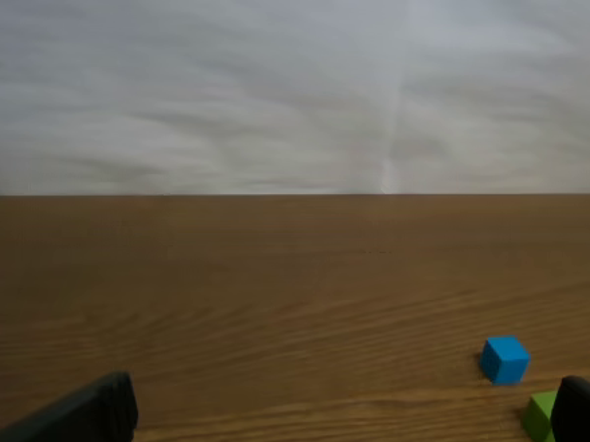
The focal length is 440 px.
Query: I'm curious, is the blue cube at (504, 360) wider than 1 inch? Return a boolean.
Result: true
Query: To get the blue cube at (504, 360) to the horizontal middle of the wrist-camera image, which way does it need to be moved sideways?
Result: left
Query: Tell me the move, in the camera's own directions (left/right, up/down, forward/back), that brings the blue cube at (504, 360) to where the green cube at (539, 415) is. Use inches. Use signs: + is right and up and forward.
Result: [0.4, -1.2, -1.5]
